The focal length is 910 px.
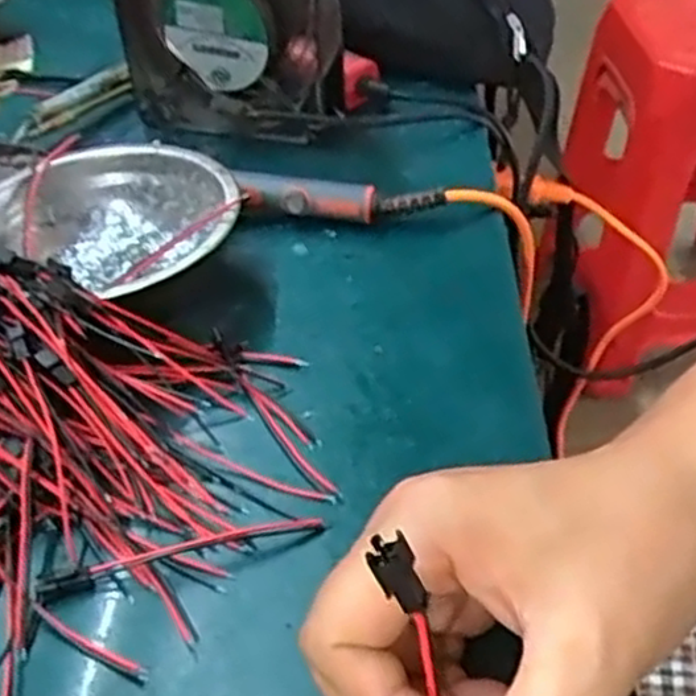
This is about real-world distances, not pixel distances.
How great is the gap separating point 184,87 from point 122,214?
11.1 centimetres

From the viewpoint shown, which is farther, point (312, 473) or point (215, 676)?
point (312, 473)

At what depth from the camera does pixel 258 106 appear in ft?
1.675

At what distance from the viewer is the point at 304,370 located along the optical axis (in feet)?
1.272

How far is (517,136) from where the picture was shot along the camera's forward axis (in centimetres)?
57.1

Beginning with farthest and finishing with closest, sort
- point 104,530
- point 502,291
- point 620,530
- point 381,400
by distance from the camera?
point 502,291 > point 381,400 > point 104,530 > point 620,530

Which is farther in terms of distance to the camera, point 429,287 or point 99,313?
point 429,287

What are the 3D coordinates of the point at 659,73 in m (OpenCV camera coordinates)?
(0.382, -0.336, 1.149)

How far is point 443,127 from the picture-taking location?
1.731 feet

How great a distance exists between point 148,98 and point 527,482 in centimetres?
39.6

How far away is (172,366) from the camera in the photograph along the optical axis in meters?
0.369

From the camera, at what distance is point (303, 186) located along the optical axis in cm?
46.0

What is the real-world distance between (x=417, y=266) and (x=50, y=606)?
0.234 metres

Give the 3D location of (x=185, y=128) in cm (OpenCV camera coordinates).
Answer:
(-9.5, -12.8, 54.1)

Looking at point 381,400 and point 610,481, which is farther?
point 381,400

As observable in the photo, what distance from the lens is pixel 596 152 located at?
56.58 inches

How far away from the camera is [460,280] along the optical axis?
17.01 inches

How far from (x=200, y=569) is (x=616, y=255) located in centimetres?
94.0

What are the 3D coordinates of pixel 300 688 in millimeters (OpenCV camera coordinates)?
(-15, 106, 277)

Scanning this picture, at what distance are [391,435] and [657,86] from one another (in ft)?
3.065

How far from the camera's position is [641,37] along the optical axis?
3.934ft

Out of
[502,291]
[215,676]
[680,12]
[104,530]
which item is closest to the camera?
[215,676]
